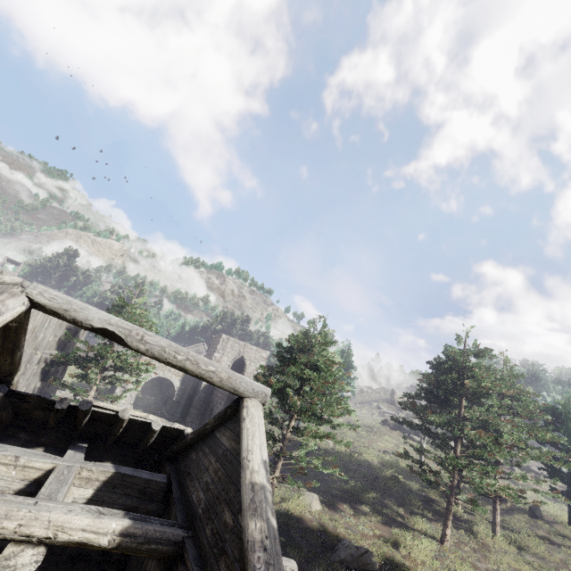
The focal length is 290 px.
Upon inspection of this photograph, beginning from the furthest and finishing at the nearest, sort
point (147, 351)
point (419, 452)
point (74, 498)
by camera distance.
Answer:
point (419, 452) → point (74, 498) → point (147, 351)

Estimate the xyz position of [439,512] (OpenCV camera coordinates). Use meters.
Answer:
(10.74, 15.84, 19.92)

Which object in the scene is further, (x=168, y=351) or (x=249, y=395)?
(x=249, y=395)

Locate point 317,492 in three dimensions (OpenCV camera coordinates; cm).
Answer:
(196, 1278, 1767)

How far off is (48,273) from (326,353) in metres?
68.3

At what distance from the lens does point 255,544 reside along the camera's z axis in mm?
3568

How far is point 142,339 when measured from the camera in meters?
5.62

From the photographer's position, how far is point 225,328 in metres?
67.9

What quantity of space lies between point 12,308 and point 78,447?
4736 millimetres

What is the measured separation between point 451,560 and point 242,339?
5624 cm

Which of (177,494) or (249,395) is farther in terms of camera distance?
(177,494)

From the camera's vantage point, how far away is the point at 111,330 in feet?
17.9

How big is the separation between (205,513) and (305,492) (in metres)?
13.1

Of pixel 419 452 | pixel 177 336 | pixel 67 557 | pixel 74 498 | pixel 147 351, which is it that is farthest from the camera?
pixel 177 336

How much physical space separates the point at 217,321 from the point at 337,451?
155 feet

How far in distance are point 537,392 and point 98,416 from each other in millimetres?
84054

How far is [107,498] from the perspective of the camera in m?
6.36

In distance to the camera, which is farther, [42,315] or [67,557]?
[42,315]

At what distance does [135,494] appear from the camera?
6617 mm

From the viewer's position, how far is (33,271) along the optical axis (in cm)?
6581

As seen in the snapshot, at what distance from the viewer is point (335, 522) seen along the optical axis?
47.8ft

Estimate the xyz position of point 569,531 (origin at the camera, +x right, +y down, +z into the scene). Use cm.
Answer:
(1974, 1707, 1983)

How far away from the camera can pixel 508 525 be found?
20.1 metres
